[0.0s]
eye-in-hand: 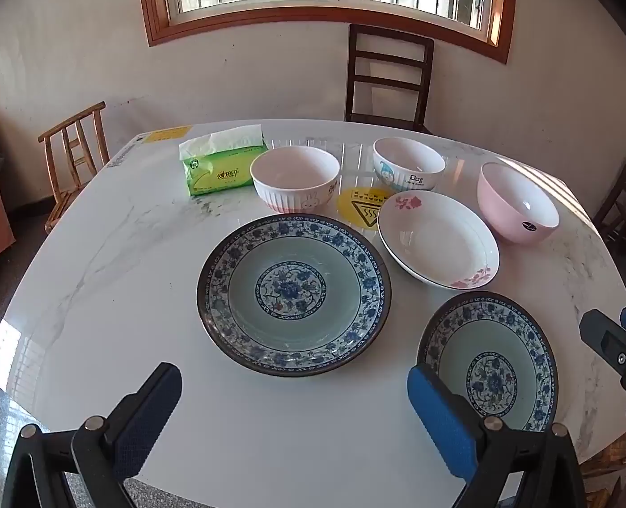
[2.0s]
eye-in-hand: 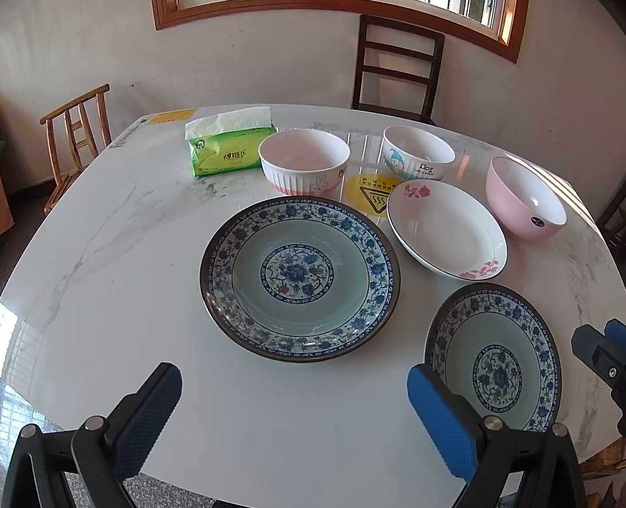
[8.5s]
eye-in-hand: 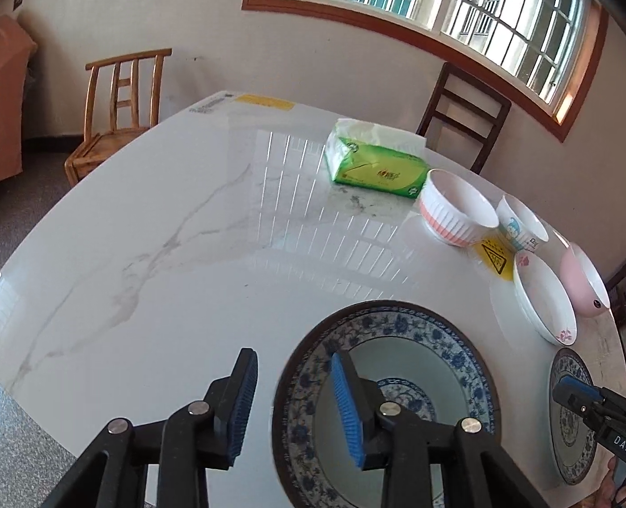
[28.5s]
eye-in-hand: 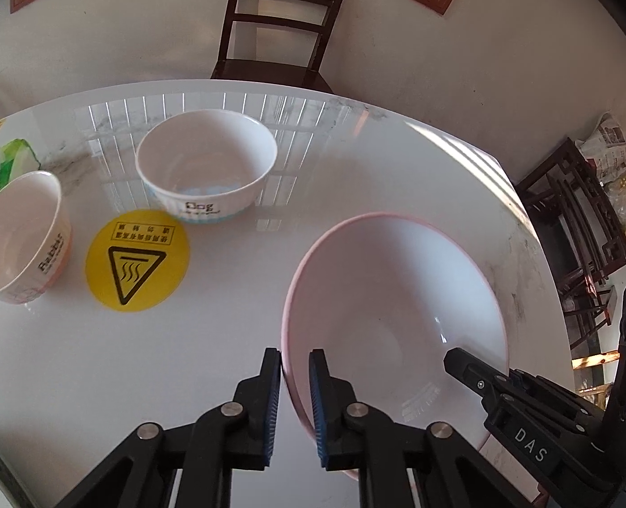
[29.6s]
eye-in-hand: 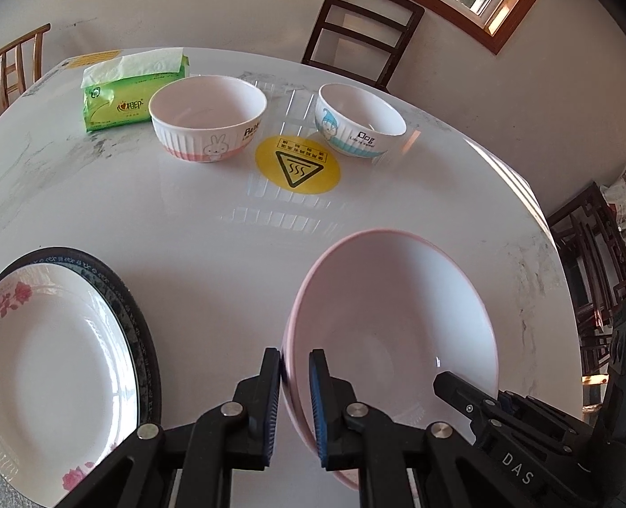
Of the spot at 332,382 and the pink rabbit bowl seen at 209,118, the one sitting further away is the pink rabbit bowl seen at 209,118.
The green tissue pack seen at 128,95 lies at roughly 217mm from the camera.
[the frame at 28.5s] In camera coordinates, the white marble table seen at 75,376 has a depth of 132mm.
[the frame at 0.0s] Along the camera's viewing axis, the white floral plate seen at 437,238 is 353mm out.
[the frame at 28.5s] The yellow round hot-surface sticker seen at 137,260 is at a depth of 193mm.
